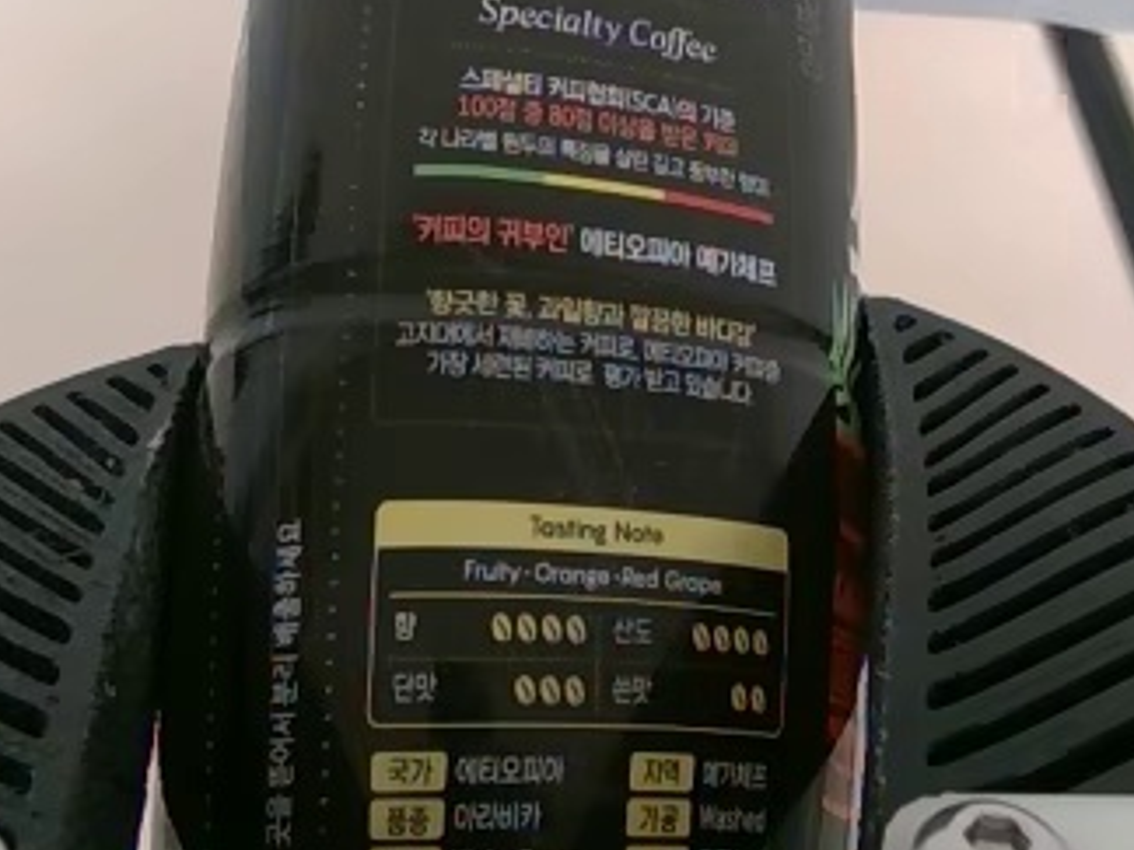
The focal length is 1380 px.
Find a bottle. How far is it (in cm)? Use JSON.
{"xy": [516, 655], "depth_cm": 9.4}
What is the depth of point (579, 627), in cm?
9.5
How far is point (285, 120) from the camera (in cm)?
10.7
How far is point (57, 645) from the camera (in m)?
0.09
